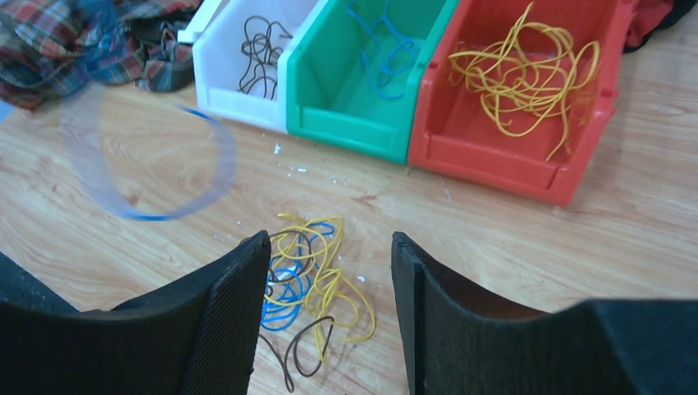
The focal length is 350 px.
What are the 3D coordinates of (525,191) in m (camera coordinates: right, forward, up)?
(0.130, 0.254, 0.003)

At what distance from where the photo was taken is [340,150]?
35.0 centimetres

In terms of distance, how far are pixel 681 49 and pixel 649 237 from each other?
187mm

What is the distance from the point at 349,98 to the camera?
0.375 m

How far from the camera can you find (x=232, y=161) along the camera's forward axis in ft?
1.242

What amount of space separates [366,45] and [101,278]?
37.3cm

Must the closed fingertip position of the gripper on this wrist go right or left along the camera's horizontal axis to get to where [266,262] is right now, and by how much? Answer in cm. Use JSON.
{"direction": "left", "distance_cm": 2.6}

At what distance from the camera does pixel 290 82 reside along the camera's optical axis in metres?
0.314

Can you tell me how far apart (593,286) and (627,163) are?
107 mm

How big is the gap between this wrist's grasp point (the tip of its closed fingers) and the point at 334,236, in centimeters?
15.9

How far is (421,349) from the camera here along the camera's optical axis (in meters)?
0.093

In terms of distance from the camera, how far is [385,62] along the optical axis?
386 mm

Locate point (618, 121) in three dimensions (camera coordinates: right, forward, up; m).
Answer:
(0.228, 0.292, 0.062)

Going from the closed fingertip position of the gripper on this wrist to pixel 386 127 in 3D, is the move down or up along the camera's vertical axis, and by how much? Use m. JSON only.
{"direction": "up", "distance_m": 0.076}

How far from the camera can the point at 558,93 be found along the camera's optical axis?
1.026 feet

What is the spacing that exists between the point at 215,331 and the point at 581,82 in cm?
29.7

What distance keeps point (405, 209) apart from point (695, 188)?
0.686 feet

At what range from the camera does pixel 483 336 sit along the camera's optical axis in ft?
0.173

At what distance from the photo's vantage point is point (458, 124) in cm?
32.5

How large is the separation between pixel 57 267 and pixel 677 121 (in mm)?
594

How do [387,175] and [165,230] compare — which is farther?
[165,230]

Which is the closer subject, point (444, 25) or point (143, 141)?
point (444, 25)

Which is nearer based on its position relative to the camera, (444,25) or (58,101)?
(444,25)

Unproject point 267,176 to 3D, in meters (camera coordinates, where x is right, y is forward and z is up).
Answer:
(-0.079, 0.357, 0.019)

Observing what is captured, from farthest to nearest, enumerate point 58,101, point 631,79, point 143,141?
point 58,101 > point 143,141 > point 631,79

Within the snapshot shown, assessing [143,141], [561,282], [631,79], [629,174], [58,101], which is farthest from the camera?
[58,101]

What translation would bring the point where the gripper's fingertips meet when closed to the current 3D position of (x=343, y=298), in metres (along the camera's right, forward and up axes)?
(0.004, 0.131, -0.062)
